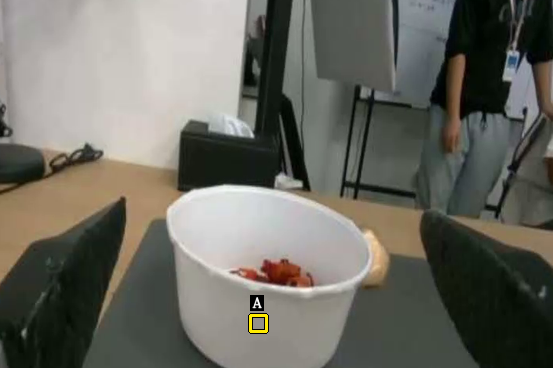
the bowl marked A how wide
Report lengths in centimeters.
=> 18.6
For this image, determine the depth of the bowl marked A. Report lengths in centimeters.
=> 34.7
